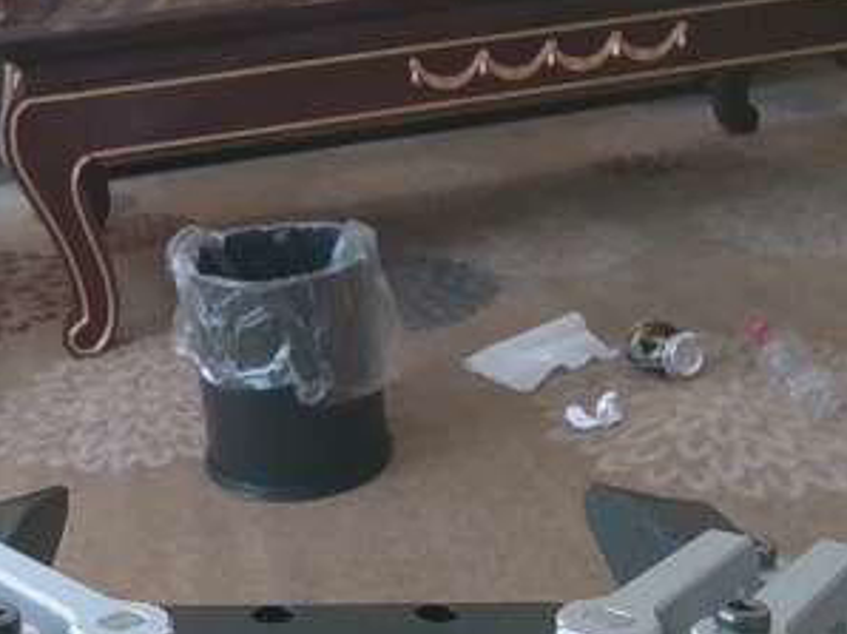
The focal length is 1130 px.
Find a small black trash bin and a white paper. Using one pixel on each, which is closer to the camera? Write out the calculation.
Small black trash bin: at (282, 322), depth ≈ 120.7 cm
White paper: at (524, 362), depth ≈ 152.7 cm
Comparison: 120.7 < 152.7
Answer: small black trash bin
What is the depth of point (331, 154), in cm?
284.9
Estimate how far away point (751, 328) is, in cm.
158.0
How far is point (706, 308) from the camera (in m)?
1.665
